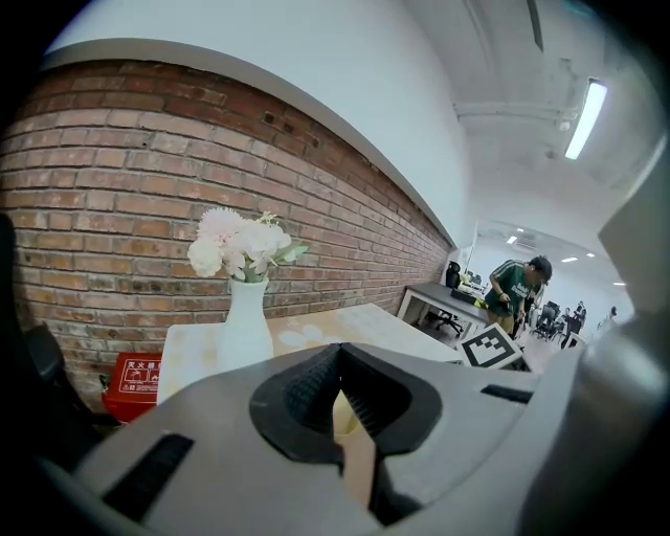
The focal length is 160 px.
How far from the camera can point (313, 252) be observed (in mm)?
683

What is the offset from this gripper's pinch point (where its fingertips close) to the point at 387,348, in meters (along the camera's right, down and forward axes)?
(0.152, 0.205, 0.351)

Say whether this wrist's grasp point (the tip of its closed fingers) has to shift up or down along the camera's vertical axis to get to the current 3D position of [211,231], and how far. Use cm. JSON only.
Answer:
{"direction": "up", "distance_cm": 9.6}

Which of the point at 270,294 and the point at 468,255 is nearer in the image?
the point at 270,294

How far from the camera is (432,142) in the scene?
0.866m

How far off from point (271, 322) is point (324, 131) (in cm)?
73.6

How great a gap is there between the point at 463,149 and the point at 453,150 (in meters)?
0.600

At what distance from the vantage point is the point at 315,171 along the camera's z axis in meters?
0.568

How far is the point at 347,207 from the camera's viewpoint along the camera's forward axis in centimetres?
72.9

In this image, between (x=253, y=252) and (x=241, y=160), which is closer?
(x=253, y=252)

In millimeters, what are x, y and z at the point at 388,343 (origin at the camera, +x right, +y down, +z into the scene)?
(171, 256, 484)

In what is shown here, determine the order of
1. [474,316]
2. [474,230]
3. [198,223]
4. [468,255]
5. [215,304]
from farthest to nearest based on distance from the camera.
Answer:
[468,255], [474,230], [474,316], [215,304], [198,223]

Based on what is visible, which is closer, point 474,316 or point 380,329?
point 380,329

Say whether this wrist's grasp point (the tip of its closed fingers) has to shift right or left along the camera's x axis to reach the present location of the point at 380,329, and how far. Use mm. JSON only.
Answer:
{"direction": "right", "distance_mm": 156}

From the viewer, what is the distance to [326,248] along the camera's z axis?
2.370ft

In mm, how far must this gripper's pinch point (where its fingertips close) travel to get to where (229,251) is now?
162

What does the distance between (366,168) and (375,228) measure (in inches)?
13.62

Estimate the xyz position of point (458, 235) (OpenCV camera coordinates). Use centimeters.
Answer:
(192.2, -51.3, 215.4)

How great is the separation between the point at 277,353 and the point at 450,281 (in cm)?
291.1

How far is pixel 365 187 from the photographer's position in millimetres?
770

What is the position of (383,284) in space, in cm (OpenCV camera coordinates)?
(35.9, 13.4, 120.1)

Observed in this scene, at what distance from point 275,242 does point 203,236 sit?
9.1 cm

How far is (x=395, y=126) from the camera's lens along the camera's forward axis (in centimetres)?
57.9

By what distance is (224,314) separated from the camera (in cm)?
49.8

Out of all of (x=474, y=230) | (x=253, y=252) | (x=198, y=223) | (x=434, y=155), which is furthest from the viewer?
(x=474, y=230)

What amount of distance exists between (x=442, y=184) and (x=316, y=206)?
1.221 m

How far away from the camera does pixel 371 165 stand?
29.21 inches
